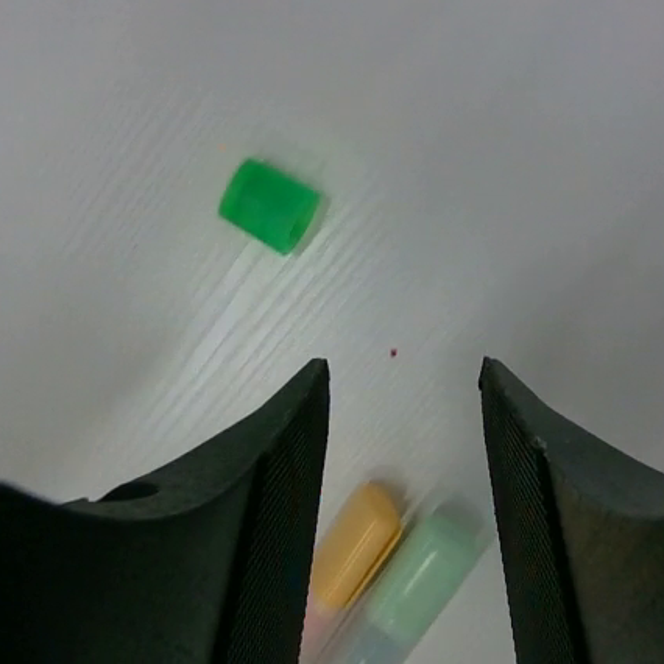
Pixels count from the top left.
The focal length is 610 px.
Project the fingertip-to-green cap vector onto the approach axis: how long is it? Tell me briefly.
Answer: 3.5 in forward.
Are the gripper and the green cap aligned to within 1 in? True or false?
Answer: False.
